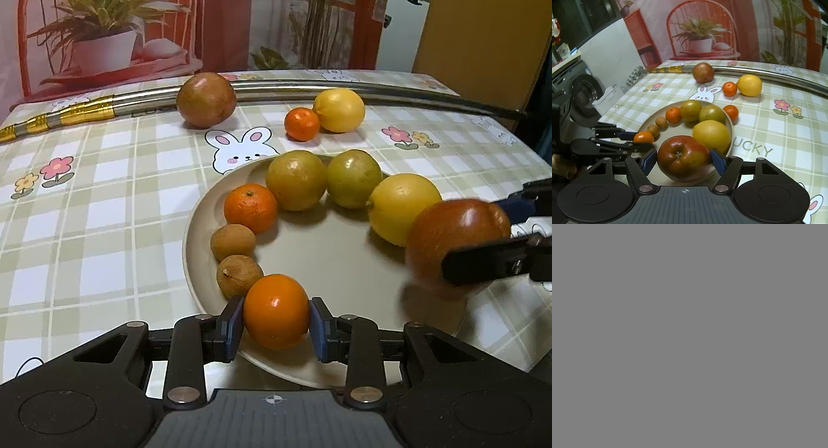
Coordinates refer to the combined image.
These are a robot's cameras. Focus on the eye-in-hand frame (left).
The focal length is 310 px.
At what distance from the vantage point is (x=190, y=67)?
0.64 metres

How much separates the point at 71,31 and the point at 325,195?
0.62 meters

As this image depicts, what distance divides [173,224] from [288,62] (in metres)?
0.65

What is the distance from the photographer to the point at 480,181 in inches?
12.79

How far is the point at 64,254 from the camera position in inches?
7.86

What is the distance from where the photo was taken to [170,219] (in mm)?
237

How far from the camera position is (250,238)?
0.652ft

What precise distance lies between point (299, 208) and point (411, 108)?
349 millimetres

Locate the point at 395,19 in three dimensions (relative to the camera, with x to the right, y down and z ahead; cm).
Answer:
(45.8, -78.7, 93.3)

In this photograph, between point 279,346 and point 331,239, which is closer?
point 279,346

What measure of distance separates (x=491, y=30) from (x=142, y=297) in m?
0.83

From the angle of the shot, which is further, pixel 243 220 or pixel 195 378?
pixel 243 220

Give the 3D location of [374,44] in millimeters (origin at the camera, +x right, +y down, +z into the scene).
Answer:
(280, -512, 747)

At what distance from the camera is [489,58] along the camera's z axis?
527mm

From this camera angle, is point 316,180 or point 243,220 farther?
point 316,180

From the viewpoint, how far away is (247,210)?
0.21 m

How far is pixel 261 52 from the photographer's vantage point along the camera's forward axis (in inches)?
26.58
